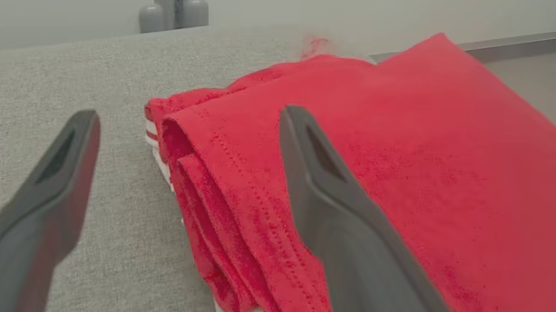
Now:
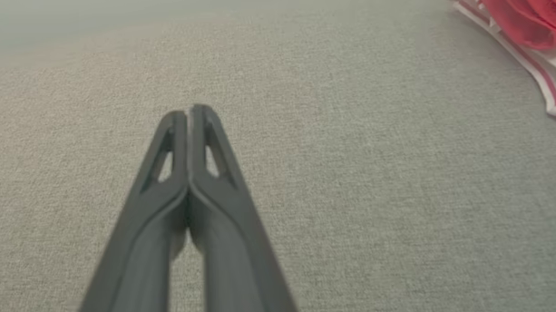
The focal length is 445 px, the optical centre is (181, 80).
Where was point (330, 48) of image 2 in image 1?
out of view
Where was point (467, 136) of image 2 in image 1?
out of view
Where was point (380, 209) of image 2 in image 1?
out of view
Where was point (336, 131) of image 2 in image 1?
out of view
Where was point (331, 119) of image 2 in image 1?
out of view
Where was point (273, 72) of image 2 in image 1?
out of view
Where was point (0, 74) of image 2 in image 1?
out of view
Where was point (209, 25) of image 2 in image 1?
out of view
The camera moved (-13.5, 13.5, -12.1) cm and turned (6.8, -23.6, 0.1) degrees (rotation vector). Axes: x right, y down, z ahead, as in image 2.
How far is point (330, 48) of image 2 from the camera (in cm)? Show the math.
In image 1: out of view, so can't triangulate
Estimated depth ~ 36.4 cm
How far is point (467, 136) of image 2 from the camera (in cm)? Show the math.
In image 1: out of view, so can't triangulate
Estimated depth ~ 25.0 cm
